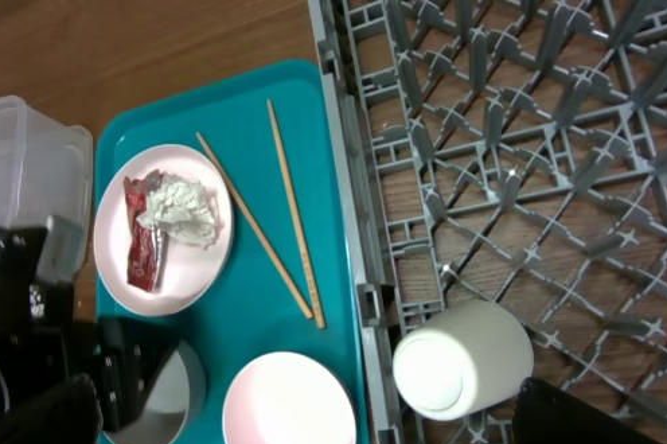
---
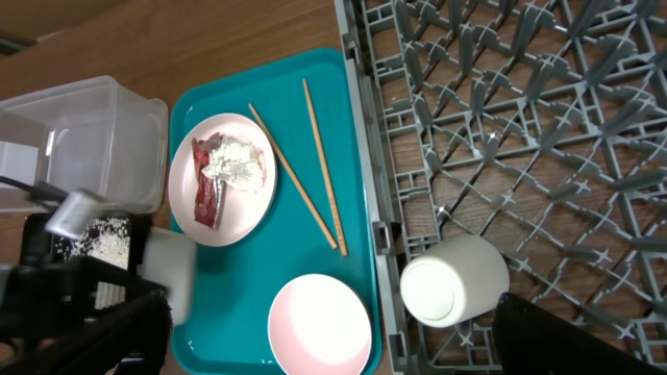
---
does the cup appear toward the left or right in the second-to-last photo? Right
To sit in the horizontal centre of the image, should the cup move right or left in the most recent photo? Left
